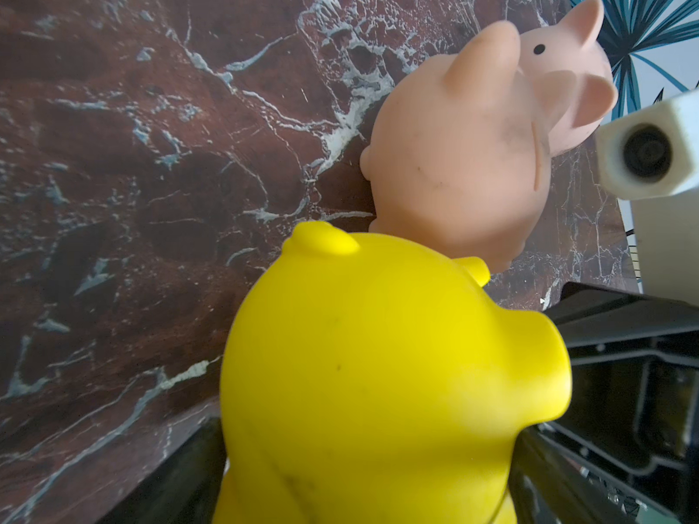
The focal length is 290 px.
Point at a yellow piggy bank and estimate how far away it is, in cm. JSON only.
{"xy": [387, 380], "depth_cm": 6.9}
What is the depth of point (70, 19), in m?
0.13
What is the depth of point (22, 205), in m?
0.12
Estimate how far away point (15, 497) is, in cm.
10.8
